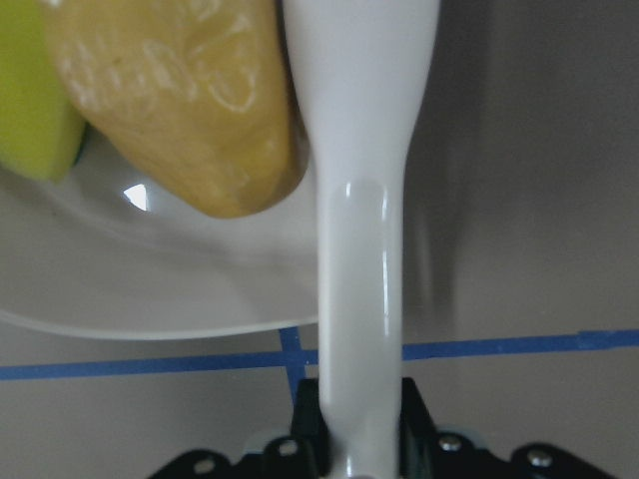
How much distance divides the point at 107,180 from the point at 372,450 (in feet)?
0.442

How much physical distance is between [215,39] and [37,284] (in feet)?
0.471

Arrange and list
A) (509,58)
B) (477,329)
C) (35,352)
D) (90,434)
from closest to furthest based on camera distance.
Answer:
(509,58), (477,329), (35,352), (90,434)

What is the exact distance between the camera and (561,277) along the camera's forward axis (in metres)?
0.204

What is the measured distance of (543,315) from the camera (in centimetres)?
21.3

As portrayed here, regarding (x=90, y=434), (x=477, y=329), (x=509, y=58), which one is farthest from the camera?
(x=90, y=434)

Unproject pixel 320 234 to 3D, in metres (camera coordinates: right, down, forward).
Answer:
(0.000, -0.002, 0.109)

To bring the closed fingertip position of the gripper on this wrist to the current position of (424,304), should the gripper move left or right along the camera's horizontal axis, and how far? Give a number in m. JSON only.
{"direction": "right", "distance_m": 0.036}

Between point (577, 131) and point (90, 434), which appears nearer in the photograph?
point (577, 131)

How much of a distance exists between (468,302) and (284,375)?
0.329 ft

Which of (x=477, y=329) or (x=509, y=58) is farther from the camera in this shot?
(x=477, y=329)

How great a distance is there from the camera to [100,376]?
0.822 ft

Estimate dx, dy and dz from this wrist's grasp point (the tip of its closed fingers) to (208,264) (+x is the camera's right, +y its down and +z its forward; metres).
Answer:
(-0.059, -0.048, 0.031)

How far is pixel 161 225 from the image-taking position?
18.4 centimetres

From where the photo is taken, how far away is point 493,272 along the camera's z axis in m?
0.205

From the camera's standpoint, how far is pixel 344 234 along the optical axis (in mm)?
107

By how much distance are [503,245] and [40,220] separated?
188 mm

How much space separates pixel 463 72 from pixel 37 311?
0.194 meters

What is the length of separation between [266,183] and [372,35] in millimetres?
43

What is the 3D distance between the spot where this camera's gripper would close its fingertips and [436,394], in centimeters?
9.3

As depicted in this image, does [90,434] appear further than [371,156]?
Yes

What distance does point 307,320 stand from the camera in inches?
7.83

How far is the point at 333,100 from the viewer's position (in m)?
0.098

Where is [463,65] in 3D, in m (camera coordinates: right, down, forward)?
(0.052, -0.064, 0.169)

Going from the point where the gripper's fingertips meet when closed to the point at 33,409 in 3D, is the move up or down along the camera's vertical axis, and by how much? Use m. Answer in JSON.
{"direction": "down", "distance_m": 0.040}

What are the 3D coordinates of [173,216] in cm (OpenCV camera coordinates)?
(-5.8, -1.0, 18.2)

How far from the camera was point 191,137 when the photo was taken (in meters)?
0.106
